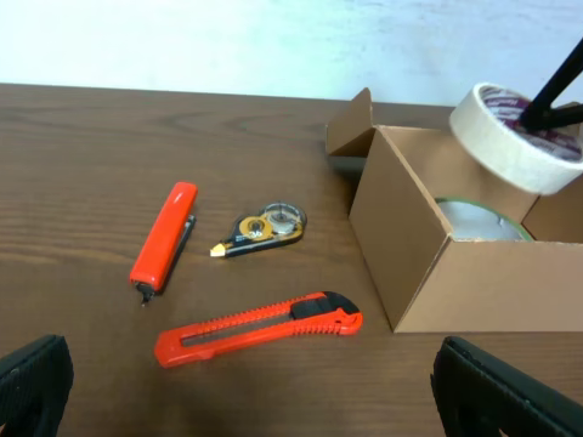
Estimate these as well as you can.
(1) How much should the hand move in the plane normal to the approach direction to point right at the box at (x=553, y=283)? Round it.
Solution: Move 20 centimeters right and 8 centimeters down.
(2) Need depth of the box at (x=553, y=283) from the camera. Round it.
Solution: The depth is 25 centimeters.
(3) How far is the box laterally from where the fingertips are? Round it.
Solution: I'd say 20 centimeters right.
